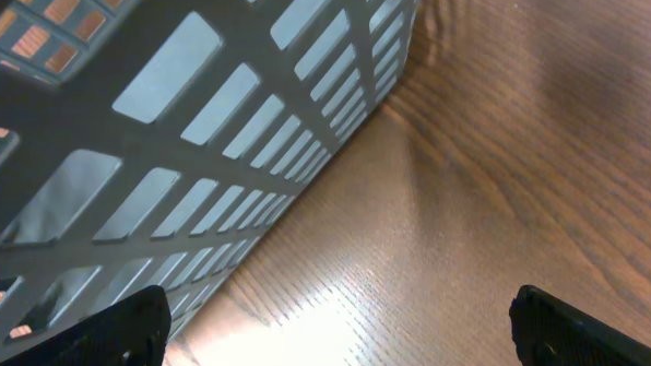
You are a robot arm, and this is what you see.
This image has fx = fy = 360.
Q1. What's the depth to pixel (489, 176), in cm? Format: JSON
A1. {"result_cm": 25.7}

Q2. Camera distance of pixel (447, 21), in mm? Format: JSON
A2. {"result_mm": 282}

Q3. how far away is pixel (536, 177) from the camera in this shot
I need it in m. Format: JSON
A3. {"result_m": 0.249}

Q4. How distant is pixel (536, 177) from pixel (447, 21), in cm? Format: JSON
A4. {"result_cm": 14.2}

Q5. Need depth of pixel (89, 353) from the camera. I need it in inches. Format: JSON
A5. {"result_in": 2.9}

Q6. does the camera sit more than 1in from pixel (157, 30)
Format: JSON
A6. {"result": true}

